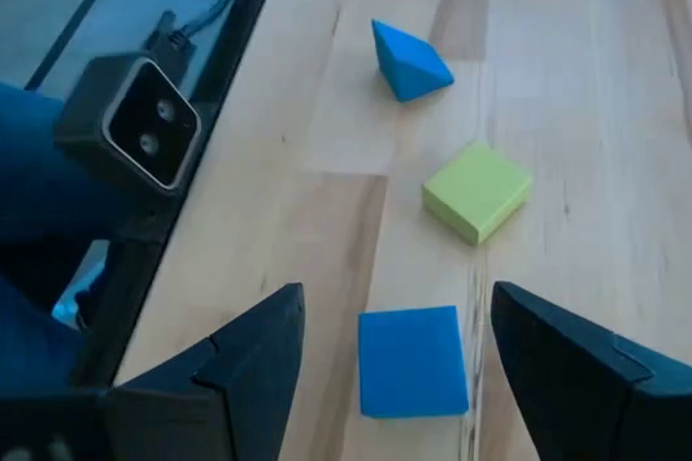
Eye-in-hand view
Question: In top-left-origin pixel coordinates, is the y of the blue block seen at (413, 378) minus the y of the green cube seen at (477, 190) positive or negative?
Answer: positive

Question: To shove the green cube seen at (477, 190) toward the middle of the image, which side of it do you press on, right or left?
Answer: right

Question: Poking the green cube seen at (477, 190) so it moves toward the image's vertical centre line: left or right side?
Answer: right

